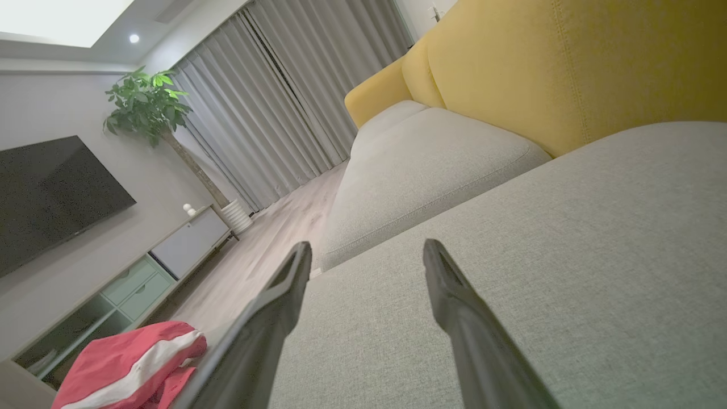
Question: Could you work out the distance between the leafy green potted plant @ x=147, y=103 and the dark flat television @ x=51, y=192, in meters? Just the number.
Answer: 1.25

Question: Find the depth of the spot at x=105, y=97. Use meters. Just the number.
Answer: 2.73

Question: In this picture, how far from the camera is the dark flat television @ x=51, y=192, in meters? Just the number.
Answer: 1.93

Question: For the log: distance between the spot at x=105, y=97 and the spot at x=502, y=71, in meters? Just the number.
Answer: 3.74

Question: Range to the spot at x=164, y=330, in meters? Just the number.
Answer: 0.44

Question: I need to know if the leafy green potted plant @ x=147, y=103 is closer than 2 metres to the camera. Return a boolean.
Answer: False

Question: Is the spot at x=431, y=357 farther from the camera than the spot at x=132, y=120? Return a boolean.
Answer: False

